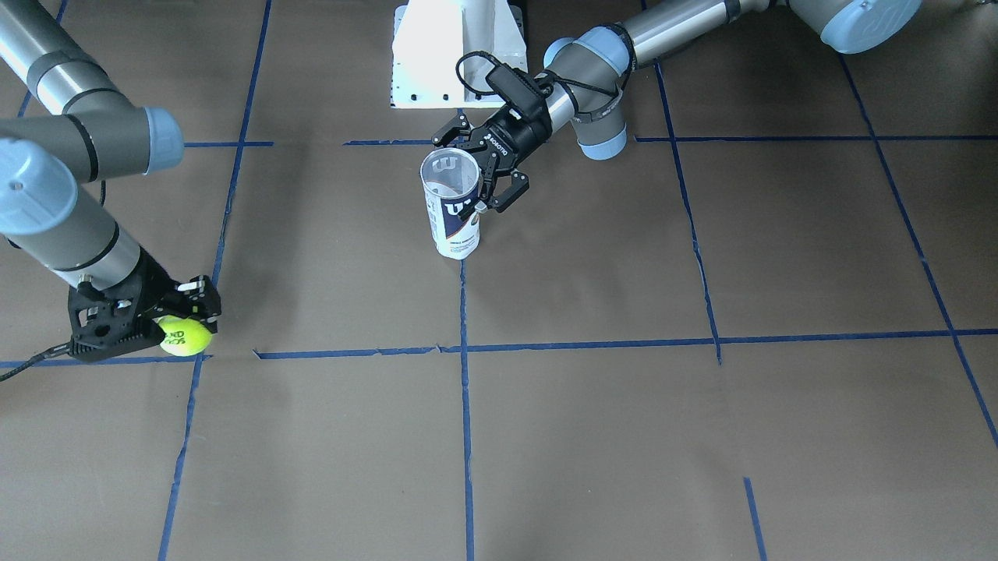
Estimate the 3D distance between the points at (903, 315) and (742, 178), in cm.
34.4
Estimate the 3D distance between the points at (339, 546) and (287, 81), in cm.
82.6
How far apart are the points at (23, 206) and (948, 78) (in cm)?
154.1
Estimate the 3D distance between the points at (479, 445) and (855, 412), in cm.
57.3
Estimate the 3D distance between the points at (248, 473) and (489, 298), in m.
0.429
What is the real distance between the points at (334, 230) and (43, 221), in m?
0.463
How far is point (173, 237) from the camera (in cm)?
88.8
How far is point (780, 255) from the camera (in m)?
0.926
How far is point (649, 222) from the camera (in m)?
0.939
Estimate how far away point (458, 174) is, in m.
0.770
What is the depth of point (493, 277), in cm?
88.6
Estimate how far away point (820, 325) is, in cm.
88.0
